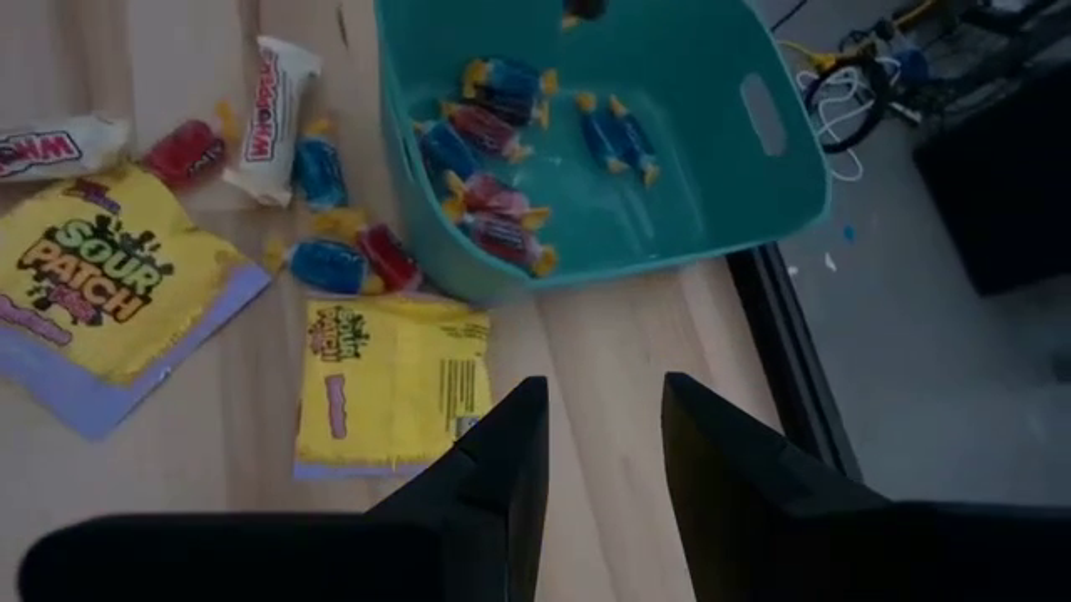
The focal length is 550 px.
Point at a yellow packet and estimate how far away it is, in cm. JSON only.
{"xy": [394, 385], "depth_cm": 22.3}
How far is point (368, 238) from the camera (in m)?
0.24
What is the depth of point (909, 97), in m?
2.08
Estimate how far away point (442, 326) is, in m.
0.24
